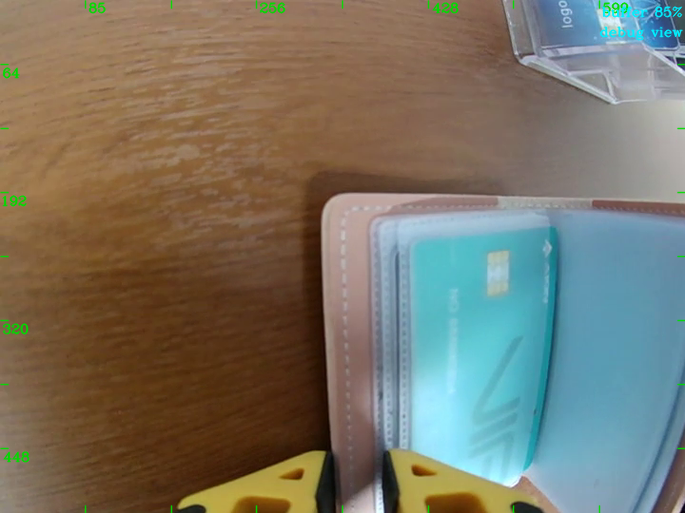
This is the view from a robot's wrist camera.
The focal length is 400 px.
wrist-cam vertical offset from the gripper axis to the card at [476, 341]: Up by 2.4cm.
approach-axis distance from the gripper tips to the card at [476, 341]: 1.6cm.
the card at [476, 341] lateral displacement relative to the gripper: Right by 2.5cm.
